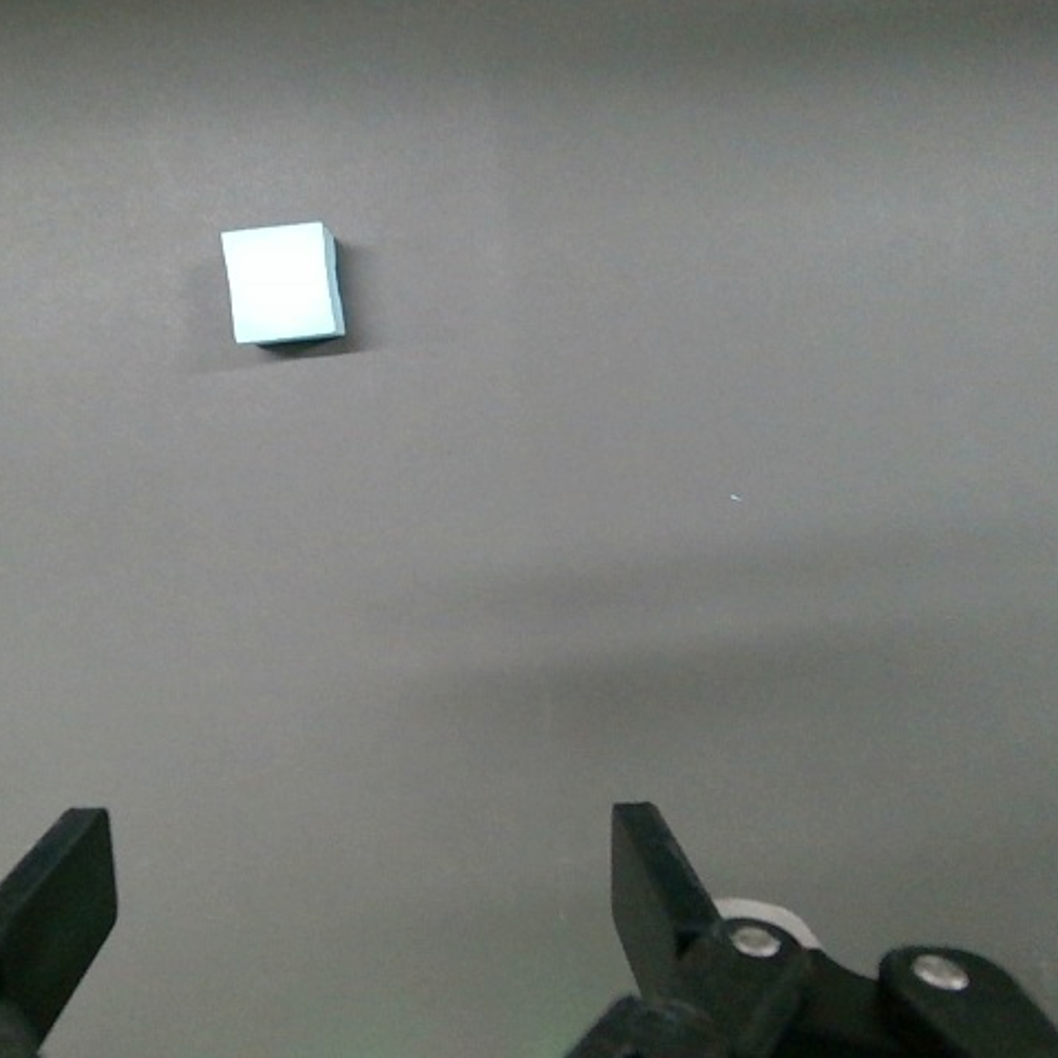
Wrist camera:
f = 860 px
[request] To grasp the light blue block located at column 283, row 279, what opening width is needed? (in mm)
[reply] 62 millimeters
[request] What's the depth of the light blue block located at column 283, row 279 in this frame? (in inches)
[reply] 19.2 inches
